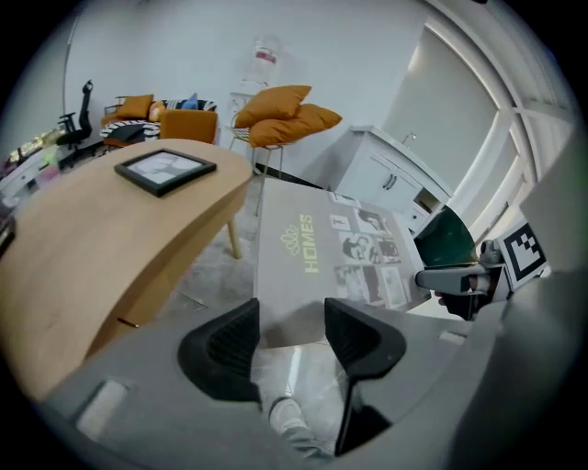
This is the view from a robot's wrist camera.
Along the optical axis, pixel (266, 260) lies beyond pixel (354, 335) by 1.6 in.
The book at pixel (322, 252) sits 4.7 in from the camera.
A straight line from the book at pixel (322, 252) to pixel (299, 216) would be 1.5 in long.
